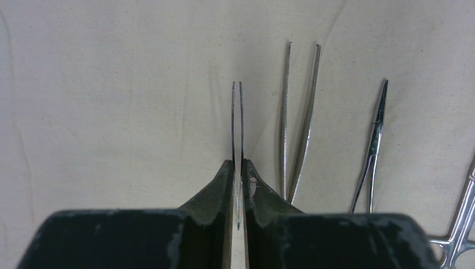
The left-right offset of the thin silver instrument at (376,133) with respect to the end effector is 83 millimeters to the right.
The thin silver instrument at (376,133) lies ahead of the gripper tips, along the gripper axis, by 11 millimeters.
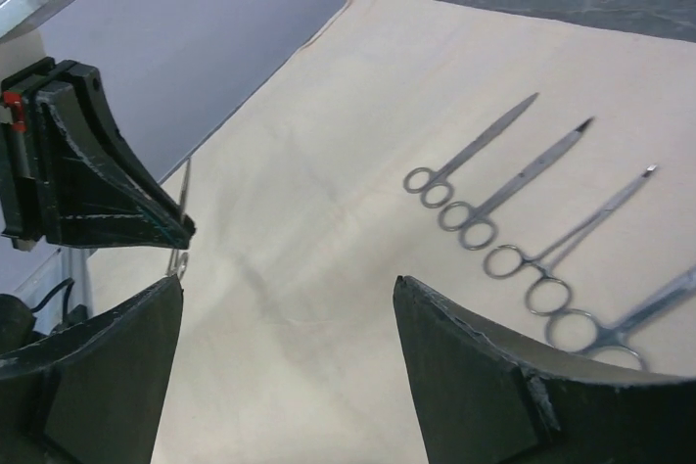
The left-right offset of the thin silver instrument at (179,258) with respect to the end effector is 136 millimeters to the left.
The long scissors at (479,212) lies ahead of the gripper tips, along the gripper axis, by 144 millimeters.
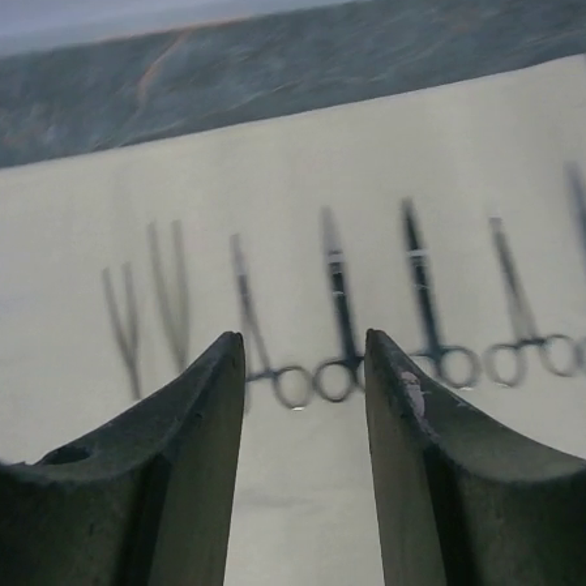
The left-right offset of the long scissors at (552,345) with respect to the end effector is 167 millimeters to the right.
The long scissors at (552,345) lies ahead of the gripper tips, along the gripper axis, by 124 millimeters.
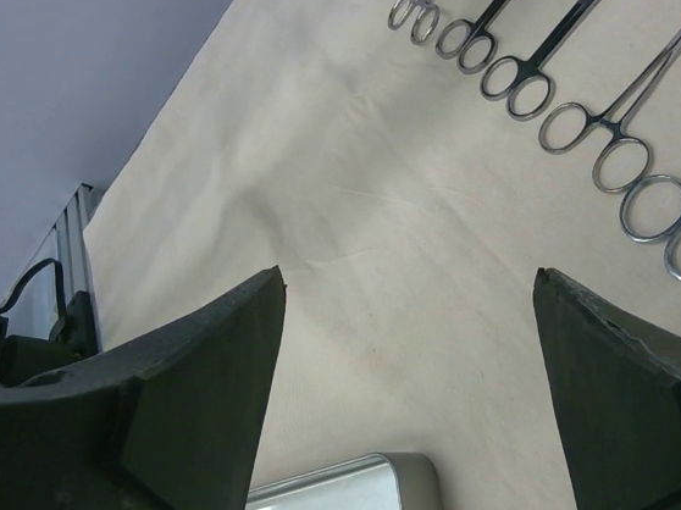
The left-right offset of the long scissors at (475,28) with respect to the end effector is 40 millimeters to the right.
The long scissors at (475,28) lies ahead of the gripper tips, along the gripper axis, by 218 millimeters.
